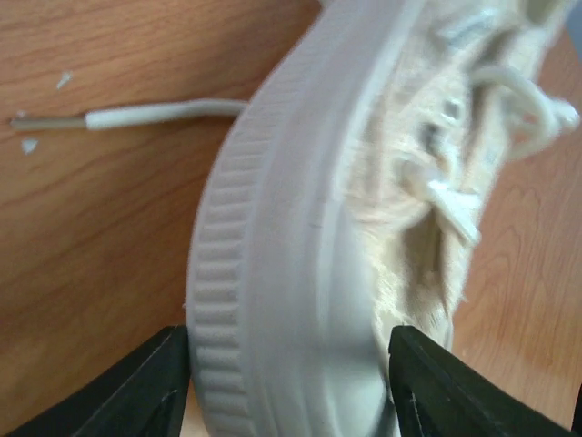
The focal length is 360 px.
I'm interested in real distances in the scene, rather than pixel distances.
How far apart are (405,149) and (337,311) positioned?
0.159 ft

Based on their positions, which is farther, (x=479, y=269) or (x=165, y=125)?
(x=479, y=269)

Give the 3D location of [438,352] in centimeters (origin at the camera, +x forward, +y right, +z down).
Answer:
(7.4, 3.2, 2.8)

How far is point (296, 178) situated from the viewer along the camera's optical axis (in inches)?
3.37

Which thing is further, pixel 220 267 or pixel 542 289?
pixel 542 289

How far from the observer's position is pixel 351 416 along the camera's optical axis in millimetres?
85

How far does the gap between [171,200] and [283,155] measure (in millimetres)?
53

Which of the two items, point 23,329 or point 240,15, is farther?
point 240,15

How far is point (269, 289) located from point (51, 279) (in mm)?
65

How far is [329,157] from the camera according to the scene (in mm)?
85

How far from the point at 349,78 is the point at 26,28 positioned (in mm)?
99

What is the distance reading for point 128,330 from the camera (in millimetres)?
109

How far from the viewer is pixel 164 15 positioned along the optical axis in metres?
0.134

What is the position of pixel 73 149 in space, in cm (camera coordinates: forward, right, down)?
(10.9, -6.6, -2.2)

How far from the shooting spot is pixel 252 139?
9.7cm

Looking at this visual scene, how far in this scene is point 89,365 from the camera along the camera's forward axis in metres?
0.102

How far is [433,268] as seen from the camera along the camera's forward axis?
0.111m
